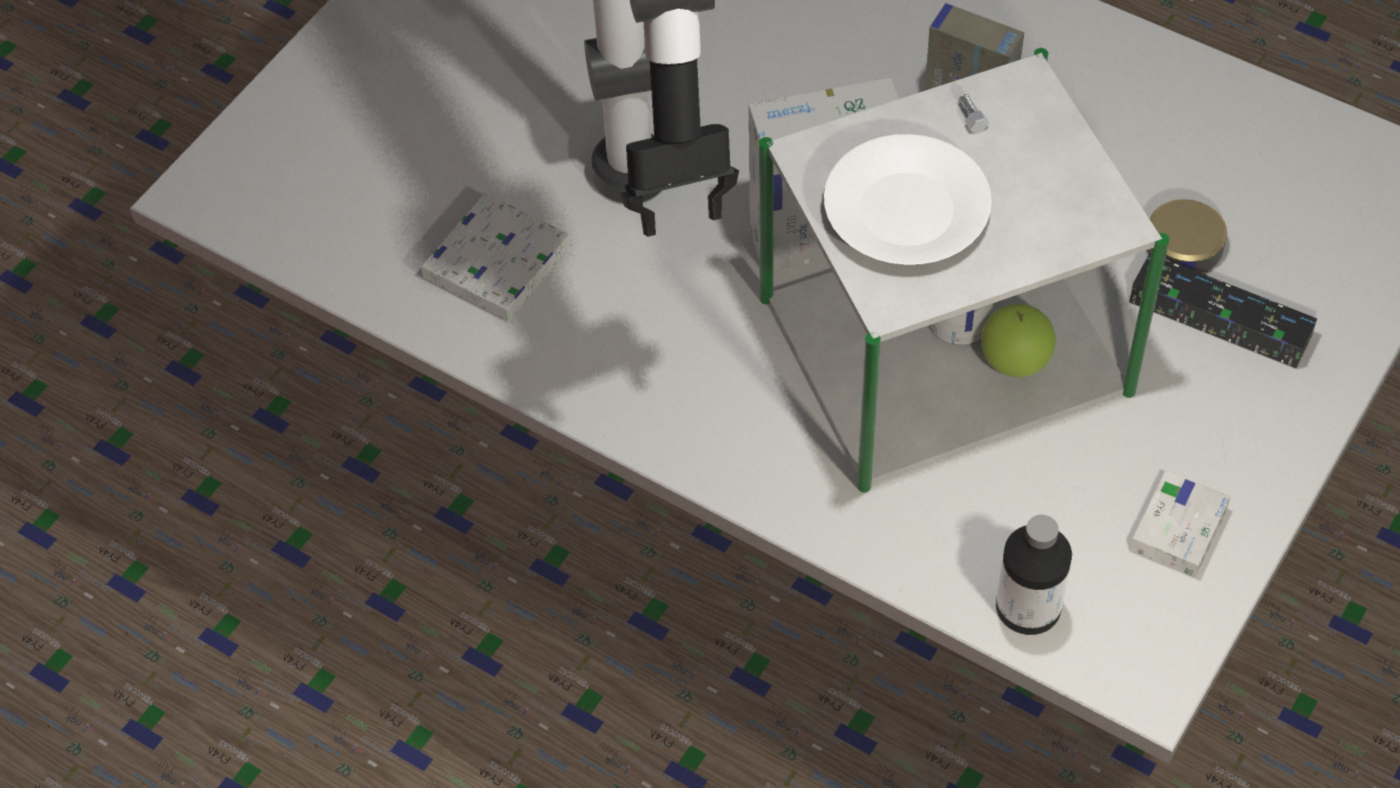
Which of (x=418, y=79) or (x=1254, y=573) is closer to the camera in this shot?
(x=1254, y=573)

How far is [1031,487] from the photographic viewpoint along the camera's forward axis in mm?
2453

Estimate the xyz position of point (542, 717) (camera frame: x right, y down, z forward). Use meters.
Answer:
(-0.203, 0.417, 3.096)

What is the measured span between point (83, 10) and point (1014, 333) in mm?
1959

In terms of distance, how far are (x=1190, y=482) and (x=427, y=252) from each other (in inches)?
33.89

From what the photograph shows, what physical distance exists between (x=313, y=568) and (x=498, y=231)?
2.584 ft

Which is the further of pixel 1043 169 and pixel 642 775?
pixel 642 775

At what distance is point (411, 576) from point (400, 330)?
711 millimetres

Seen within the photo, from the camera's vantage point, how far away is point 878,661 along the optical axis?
10.268 feet

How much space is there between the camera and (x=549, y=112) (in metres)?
2.753

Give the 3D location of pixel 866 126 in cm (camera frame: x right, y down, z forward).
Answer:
(16.6, -26.6, 238.8)

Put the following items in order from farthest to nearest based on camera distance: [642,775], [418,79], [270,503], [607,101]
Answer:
[270,503] → [642,775] → [418,79] → [607,101]

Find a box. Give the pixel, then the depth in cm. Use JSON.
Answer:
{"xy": [1179, 523], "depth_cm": 239.5}

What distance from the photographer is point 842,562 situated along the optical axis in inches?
94.82

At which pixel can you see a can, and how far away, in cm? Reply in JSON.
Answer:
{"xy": [1191, 233], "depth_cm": 258.7}

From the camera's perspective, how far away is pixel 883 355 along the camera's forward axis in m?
2.538

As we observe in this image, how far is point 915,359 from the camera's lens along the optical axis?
2.534 m

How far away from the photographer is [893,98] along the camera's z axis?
2.474 meters

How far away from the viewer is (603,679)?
123.03 inches
